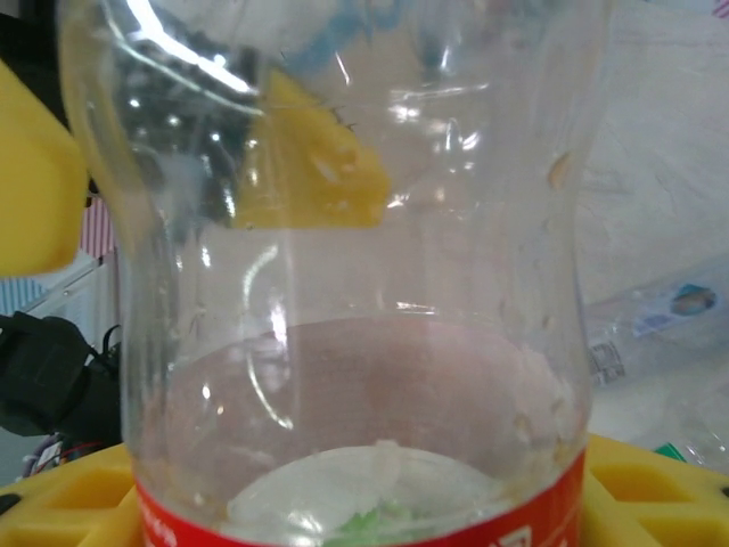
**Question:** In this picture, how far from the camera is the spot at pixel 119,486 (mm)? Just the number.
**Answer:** 67

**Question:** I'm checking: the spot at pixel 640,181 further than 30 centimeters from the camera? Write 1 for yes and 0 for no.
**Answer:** 1

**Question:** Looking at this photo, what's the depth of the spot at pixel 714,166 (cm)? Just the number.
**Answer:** 37.4

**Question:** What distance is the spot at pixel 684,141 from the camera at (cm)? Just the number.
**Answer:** 40.0

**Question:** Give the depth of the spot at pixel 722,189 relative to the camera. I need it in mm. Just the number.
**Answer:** 359

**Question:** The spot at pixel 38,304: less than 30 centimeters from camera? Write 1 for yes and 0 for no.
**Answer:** 0

